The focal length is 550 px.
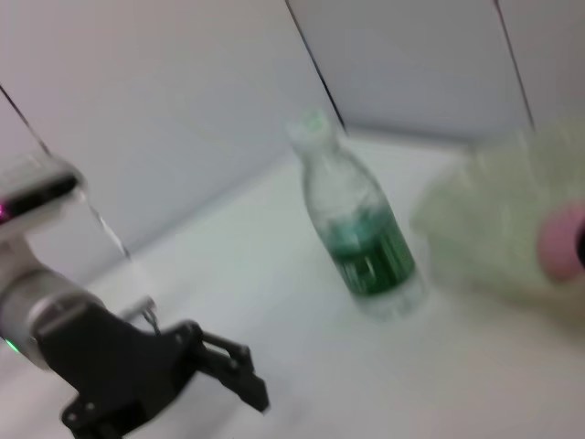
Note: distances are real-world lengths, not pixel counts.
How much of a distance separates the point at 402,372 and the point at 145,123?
549mm

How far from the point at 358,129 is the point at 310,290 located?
1.222 ft

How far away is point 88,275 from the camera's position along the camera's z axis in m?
0.82

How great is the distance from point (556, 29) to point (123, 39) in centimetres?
53.7

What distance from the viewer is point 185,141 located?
32.28 inches

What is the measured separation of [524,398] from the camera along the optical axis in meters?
0.34

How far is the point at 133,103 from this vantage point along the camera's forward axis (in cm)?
77.7

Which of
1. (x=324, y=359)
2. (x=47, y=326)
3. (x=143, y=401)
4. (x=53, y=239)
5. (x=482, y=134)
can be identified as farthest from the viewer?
(x=53, y=239)

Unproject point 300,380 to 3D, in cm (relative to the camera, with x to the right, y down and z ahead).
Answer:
(0.1, 12.5, 43.8)

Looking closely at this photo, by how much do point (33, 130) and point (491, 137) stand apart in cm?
57.7

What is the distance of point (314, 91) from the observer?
878 mm

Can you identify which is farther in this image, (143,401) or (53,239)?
(53,239)

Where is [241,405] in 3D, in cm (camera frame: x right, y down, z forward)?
(-4.5, 14.7, 44.4)

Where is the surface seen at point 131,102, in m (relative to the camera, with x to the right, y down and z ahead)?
(-0.233, -0.164, 0.775)

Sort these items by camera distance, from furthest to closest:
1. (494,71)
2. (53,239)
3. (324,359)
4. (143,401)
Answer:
(53,239) > (494,71) > (324,359) > (143,401)

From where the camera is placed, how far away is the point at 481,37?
54.1cm

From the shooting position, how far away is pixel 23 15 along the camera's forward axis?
69.7cm

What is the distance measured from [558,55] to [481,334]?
25.5cm

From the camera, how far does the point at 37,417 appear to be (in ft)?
1.84

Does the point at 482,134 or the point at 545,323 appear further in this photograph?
the point at 482,134

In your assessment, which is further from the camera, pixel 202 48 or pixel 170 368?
pixel 202 48

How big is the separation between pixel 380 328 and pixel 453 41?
0.32 m

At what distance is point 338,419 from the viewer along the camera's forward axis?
1.273 feet
